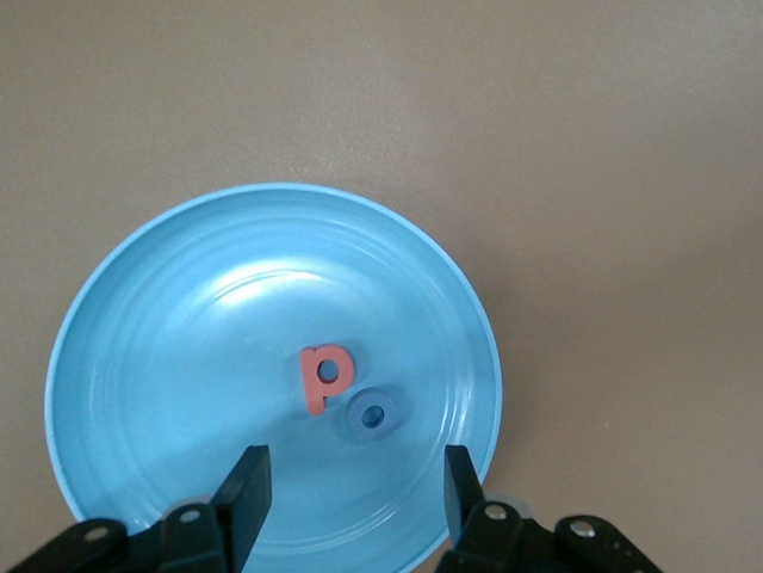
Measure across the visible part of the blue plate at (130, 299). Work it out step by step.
True span ≈ 19.5 cm
Edges: (69, 311), (495, 445)
Apparent span = sqrt((495 - 69)^2 + (445 - 311)^2) = 447 px
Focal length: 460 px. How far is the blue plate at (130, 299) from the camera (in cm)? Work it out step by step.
Depth = focal length * true span / apparent span = 460 * 19.5 / 447 = 20.1 cm
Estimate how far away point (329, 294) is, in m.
0.221
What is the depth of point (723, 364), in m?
0.262
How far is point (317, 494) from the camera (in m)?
0.227
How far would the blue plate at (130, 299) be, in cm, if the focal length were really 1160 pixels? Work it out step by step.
Depth = focal length * true span / apparent span = 1160 * 19.5 / 447 = 50.6 cm
